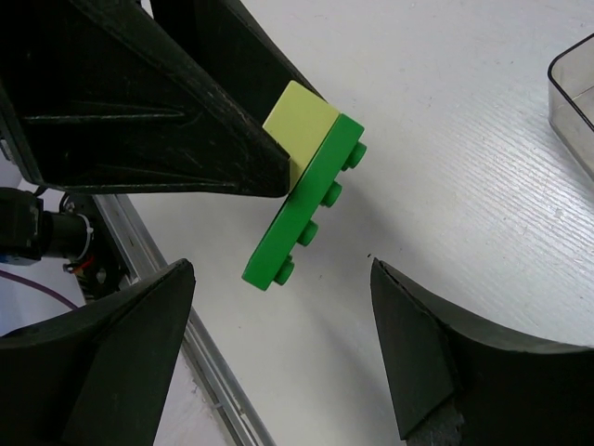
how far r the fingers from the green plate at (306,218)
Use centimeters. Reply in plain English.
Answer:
Distance from the fingertips to the green plate at (306,218): 3.6 centimeters.
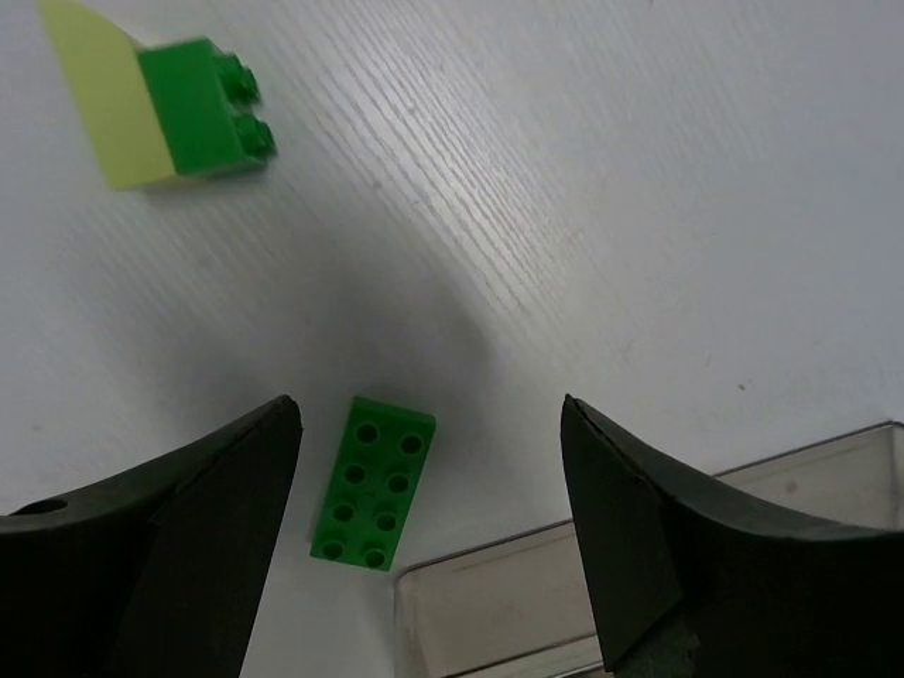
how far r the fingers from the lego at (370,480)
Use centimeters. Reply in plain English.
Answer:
Distance from the fingertips to the lego at (370,480): 6.7 centimeters.
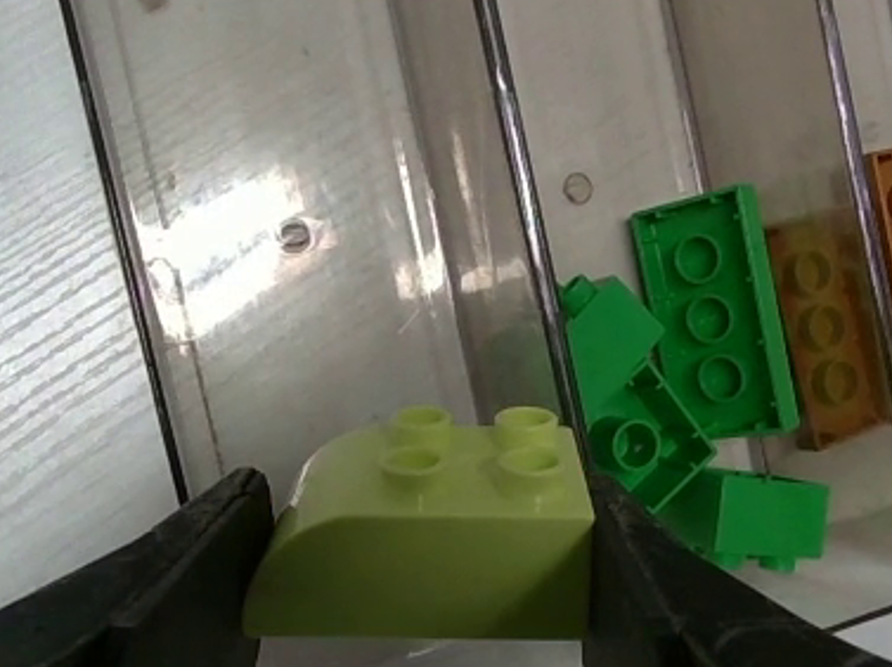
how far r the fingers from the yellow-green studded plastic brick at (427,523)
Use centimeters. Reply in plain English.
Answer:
Distance from the fingertips to the yellow-green studded plastic brick at (427,523): 2.4 centimeters.
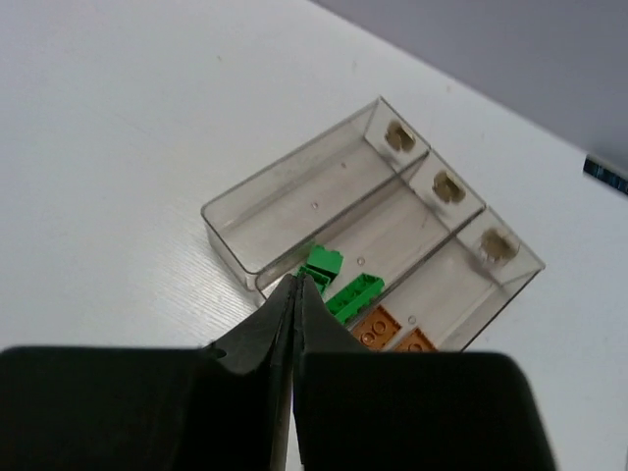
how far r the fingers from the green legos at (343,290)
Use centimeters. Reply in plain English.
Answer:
Distance from the fingertips to the green legos at (343,290): 23.0 centimeters.
